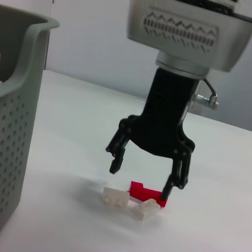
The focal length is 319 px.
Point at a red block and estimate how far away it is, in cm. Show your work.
Pixel: (145, 191)
Opposite edges: (130, 187), (166, 203)
Span in pixels = √((166 − 130)² + (203 − 187)²) = 39 px
Actual span ≈ 4.7 cm
Depth = focal length × actual span ÷ span in pixels = 319 × 4.7 ÷ 39 = 38.4 cm
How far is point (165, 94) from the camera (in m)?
0.31
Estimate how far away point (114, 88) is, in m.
0.83
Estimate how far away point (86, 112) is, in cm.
63.5
